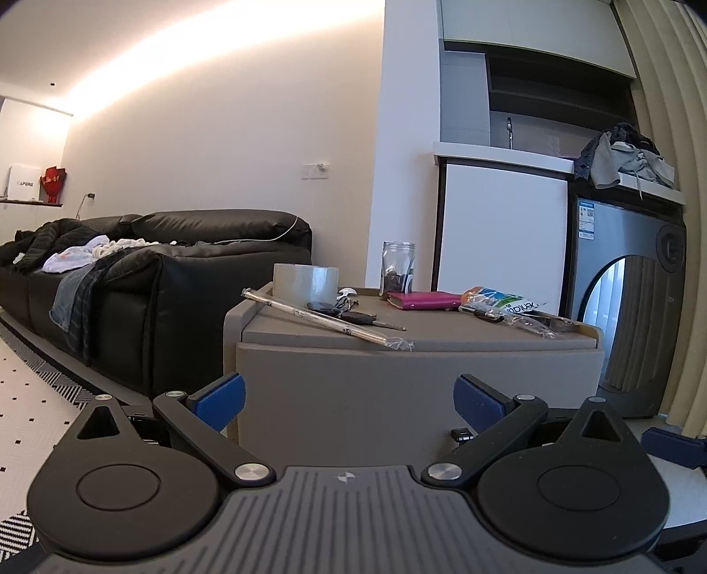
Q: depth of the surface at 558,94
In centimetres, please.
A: 132.8 centimetres
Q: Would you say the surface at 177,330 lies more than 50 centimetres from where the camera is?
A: yes
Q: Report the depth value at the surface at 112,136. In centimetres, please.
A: 231.0 centimetres
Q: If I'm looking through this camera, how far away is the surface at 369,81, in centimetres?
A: 166.7 centimetres
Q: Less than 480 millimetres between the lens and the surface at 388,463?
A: yes
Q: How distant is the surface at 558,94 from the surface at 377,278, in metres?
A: 1.522 metres
